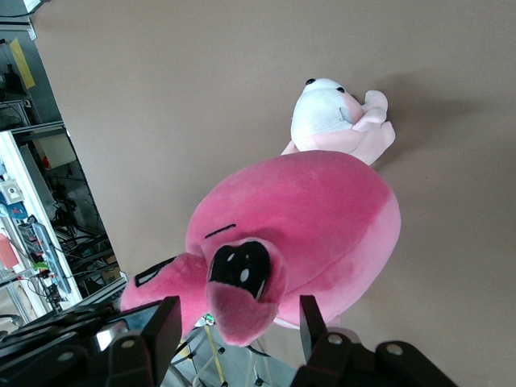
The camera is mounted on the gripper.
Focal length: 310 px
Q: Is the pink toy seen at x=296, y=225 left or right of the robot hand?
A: right
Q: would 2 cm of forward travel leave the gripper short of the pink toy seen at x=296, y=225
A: Yep.
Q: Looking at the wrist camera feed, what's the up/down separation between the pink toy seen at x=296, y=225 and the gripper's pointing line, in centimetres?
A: up 3.5
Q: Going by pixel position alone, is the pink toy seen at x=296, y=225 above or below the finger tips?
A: Above.
